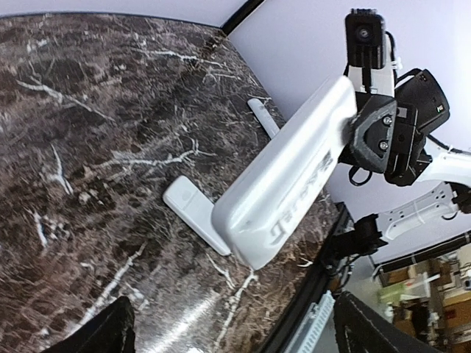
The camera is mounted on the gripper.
| distance from fingertips to the white remote at pixel x=184, y=198 | 27.6 centimetres |
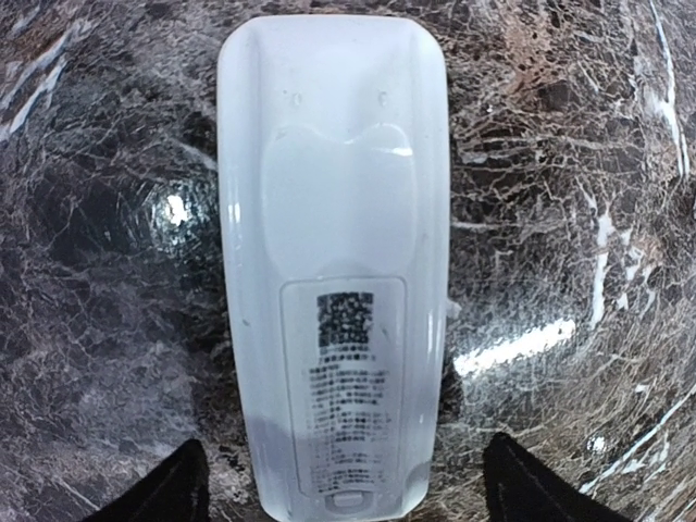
| distance from fingertips to the white remote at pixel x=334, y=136 | 8.2 centimetres |
